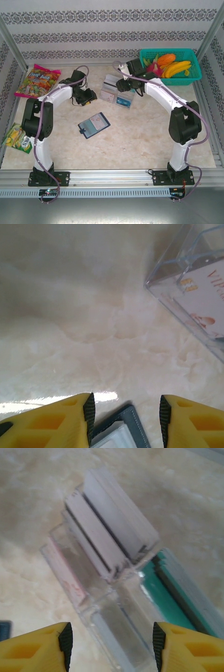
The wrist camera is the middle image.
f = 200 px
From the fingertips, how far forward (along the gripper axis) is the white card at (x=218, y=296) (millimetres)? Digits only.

60

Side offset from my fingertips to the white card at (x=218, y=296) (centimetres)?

6.2 right

